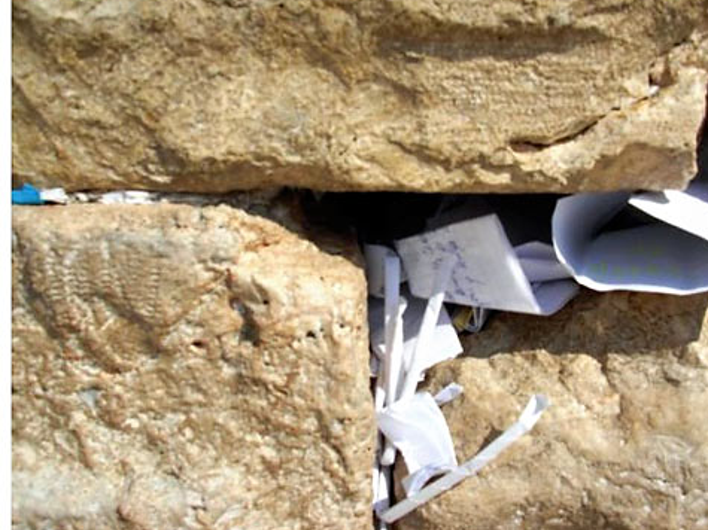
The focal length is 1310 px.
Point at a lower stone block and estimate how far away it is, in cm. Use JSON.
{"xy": [185, 380], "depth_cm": 45.9}
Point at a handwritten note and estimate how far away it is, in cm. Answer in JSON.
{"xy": [486, 268], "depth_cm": 49.8}
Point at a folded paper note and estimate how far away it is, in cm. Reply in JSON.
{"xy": [664, 240], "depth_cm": 51.3}
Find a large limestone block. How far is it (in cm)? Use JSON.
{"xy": [370, 64], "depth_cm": 44.5}
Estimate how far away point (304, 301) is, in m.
0.46
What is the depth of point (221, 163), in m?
0.46
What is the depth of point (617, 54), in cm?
44.7
